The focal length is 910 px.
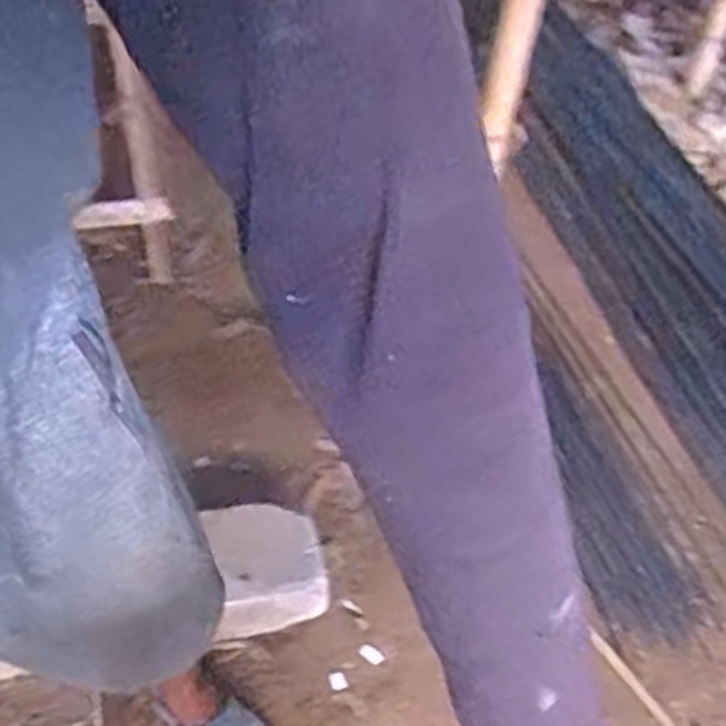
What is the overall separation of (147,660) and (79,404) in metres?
0.33

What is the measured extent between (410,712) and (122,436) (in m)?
0.97

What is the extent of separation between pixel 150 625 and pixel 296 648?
0.73m

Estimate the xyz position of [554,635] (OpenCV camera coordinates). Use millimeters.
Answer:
(77, 111, 352)

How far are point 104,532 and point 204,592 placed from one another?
0.732 feet

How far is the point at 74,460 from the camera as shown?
0.62 m

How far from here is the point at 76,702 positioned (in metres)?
1.38

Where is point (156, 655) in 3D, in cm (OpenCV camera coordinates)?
(-19.7, 28.1, 82.6)

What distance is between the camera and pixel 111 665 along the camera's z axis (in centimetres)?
79.5

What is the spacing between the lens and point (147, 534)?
73.2cm

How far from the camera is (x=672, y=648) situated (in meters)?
1.60

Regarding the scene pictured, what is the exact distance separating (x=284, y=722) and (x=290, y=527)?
12.55 inches

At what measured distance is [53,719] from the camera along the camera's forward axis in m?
1.36

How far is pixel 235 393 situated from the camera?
6.500ft

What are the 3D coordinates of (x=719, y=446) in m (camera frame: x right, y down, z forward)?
(0.947, 0.237, 2.408)

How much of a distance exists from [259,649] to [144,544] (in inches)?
31.17

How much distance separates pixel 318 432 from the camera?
76.67 inches

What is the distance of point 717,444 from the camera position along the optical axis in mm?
2414
